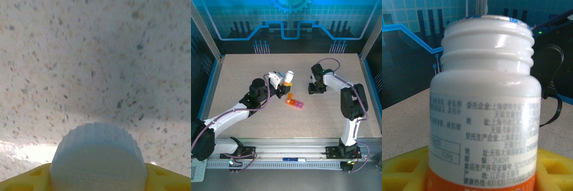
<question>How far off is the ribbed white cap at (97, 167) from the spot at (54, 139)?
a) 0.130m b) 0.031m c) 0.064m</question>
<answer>c</answer>
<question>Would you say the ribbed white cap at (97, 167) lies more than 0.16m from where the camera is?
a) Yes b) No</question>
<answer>b</answer>
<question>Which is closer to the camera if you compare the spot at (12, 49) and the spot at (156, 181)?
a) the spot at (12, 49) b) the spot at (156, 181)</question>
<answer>b</answer>
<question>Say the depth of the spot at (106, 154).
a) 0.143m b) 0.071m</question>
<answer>b</answer>
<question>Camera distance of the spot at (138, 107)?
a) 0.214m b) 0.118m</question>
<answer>b</answer>
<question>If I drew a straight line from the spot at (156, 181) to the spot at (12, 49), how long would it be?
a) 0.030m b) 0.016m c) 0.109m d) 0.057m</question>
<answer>c</answer>
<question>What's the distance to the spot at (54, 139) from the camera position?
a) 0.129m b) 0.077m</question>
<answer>a</answer>
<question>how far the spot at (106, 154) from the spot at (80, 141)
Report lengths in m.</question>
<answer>0.011m</answer>
